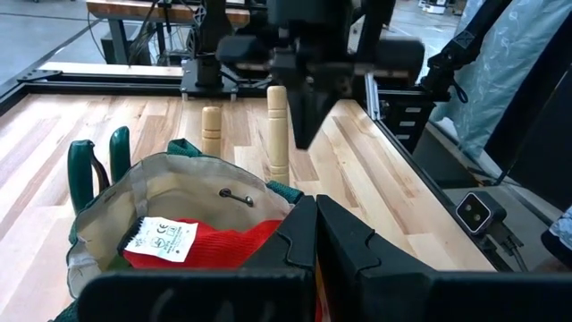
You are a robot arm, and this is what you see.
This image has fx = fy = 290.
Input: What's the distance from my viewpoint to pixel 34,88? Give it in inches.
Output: 23.6 inches
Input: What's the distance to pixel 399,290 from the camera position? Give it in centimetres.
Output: 4.3 centimetres
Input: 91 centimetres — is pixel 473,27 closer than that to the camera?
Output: Yep
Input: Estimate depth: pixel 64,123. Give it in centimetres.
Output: 52.5 centimetres
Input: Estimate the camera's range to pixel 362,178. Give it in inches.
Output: 19.4 inches
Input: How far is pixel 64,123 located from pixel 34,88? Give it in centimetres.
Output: 16.5 centimetres
